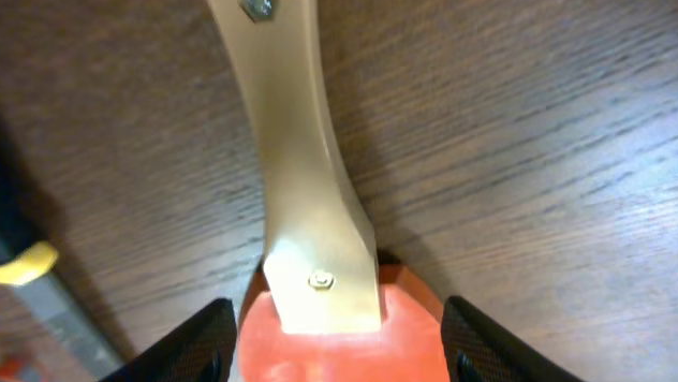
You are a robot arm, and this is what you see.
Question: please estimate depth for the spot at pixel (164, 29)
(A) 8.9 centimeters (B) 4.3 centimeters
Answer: A

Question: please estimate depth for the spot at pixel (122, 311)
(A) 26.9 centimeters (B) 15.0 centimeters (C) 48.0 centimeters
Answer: B

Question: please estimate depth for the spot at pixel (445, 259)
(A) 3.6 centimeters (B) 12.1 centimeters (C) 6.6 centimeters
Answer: B

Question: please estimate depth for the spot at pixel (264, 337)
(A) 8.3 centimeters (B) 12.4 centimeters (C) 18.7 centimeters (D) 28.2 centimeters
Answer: B

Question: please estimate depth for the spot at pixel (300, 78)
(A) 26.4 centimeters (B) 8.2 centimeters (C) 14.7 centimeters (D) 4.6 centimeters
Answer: B

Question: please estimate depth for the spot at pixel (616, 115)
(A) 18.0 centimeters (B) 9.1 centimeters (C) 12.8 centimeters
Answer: B

